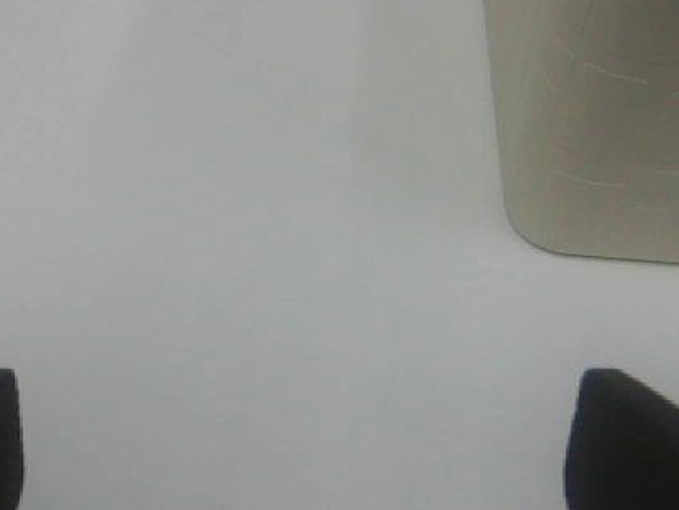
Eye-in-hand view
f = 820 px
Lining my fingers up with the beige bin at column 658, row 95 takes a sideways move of 156 mm to the right.
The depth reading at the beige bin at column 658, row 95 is 345 mm.
